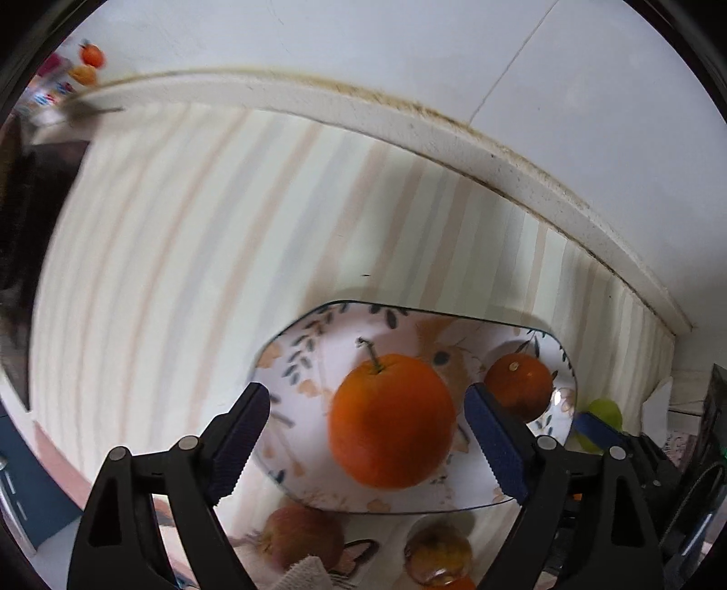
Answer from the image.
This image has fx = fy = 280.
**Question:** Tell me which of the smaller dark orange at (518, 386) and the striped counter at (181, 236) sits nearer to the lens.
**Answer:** The smaller dark orange.

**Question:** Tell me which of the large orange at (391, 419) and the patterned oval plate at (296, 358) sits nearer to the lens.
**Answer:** The large orange.

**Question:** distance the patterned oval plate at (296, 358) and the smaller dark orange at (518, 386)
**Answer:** Approx. 6.0 inches.

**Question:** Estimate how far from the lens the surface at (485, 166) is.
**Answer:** Approx. 8.1 inches.

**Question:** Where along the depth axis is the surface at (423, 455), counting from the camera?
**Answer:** Approx. 5.2 inches.

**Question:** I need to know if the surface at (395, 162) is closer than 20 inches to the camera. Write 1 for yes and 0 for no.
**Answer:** 1

